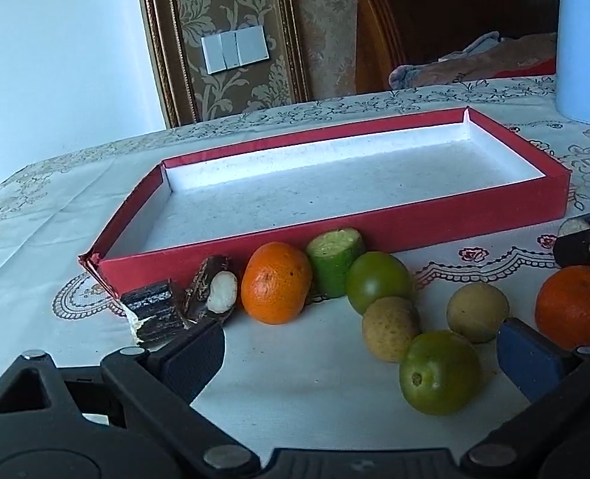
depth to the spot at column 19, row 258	39.1 cm
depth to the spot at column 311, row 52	123.1 cm
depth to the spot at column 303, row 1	116.2 cm
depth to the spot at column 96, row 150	74.1 cm
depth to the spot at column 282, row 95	114.9 cm
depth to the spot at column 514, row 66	122.7 cm
